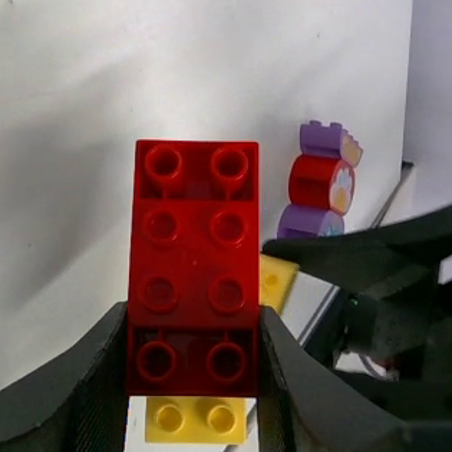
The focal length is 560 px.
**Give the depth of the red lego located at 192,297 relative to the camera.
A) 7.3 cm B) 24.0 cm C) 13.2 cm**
C

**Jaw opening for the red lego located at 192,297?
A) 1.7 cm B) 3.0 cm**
B

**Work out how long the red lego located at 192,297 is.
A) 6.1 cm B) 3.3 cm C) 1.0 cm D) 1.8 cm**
A

